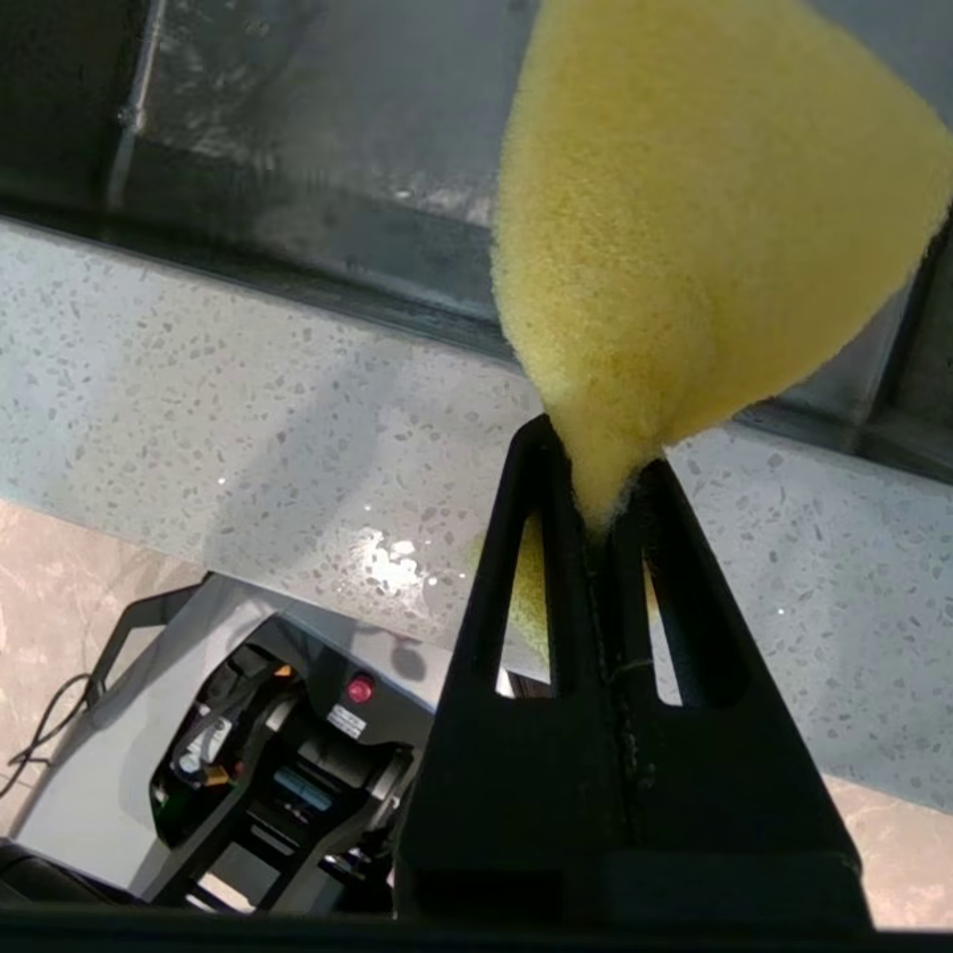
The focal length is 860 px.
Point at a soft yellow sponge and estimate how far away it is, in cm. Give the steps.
Pixel: (731, 170)
Edges: (502, 317), (864, 47)
Apparent size = √((864 − 502)² + (317 − 47)²) = 452 px
Physical size ≈ 5.6 cm
Depth = focal length × physical size ÷ apparent size = 860 × 5.6 ÷ 452 = 10.7 cm
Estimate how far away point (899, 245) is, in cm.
11.2
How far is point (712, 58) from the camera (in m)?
0.101
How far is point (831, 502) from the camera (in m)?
0.276
